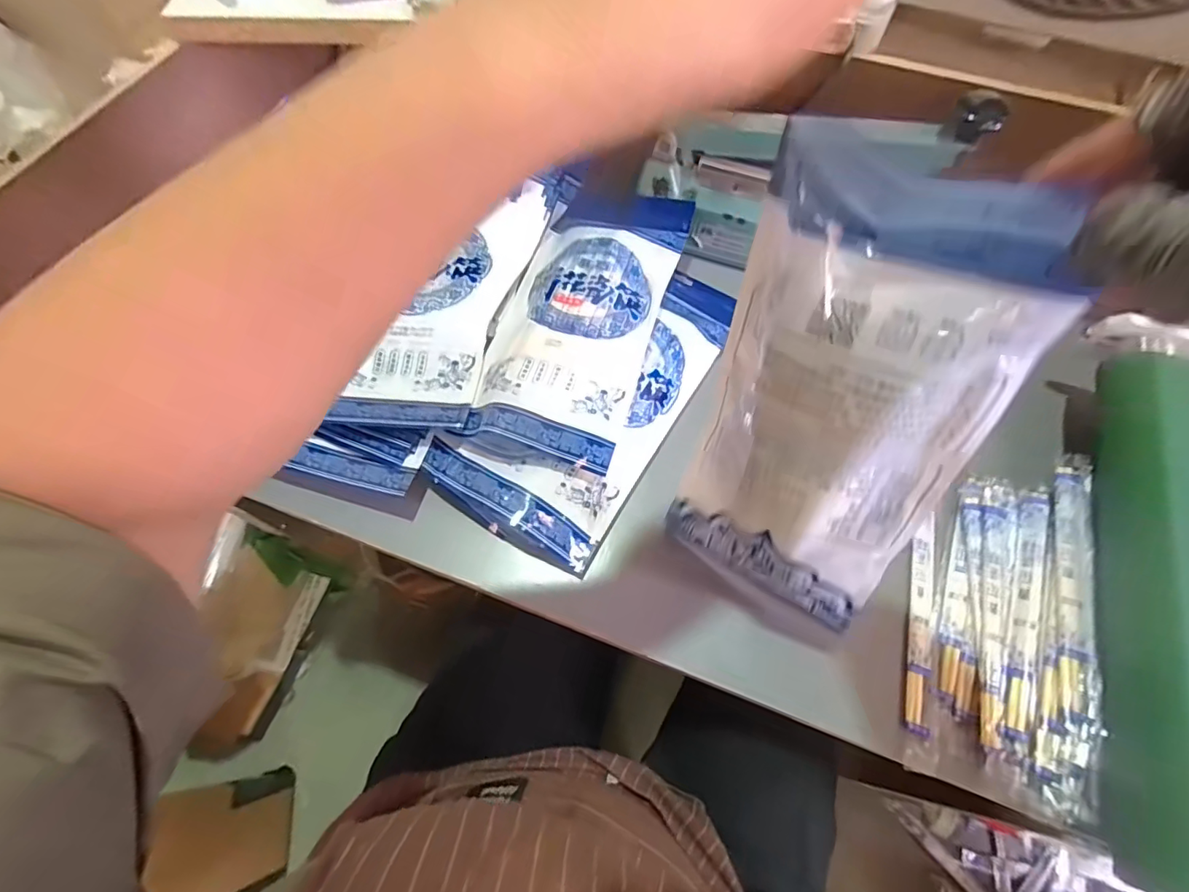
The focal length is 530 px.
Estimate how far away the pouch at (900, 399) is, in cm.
29.1
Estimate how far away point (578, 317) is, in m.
0.479
